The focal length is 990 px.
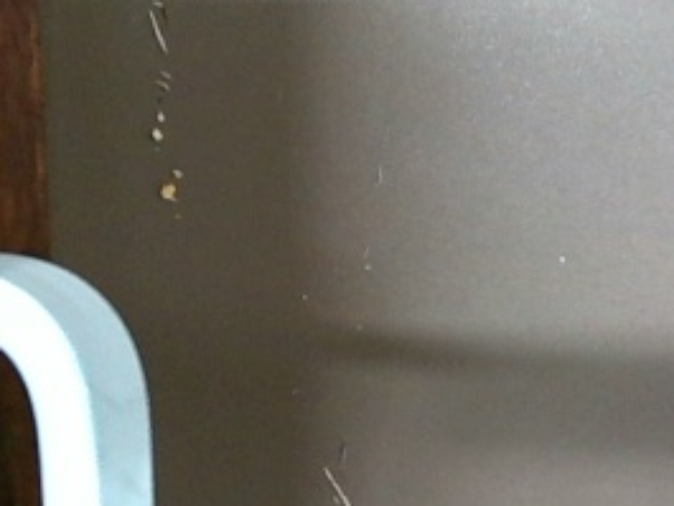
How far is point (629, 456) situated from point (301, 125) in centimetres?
13.1

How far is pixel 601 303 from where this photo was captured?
265 mm

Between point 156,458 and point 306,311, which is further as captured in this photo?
point 156,458

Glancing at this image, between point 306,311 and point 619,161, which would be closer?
point 619,161

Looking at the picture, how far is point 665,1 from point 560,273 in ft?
0.251

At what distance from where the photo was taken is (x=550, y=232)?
26.7 cm

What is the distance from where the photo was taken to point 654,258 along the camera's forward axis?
25.9 centimetres

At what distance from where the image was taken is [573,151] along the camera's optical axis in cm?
26.3

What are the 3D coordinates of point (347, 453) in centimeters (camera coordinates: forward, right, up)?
(29.2, 0.3, -6.0)

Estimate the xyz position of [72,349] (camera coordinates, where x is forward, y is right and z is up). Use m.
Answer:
(0.121, -0.031, -0.012)

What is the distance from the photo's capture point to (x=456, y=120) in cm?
27.2

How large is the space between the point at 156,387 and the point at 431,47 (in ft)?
0.430

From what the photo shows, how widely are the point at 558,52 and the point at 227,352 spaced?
129 mm

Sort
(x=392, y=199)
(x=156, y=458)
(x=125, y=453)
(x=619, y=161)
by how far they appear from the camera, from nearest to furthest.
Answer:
1. (x=125, y=453)
2. (x=619, y=161)
3. (x=392, y=199)
4. (x=156, y=458)

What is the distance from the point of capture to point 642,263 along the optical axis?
26.0cm

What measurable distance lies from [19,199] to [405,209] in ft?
0.412

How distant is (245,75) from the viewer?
0.289 m

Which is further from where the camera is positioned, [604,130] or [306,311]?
[306,311]

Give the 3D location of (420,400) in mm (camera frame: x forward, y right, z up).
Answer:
(283, 25, -43)

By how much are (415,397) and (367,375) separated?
0.62 inches

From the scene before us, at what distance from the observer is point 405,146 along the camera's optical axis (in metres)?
0.277

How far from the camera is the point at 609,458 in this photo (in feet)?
0.880

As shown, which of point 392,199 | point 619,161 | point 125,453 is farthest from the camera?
point 392,199
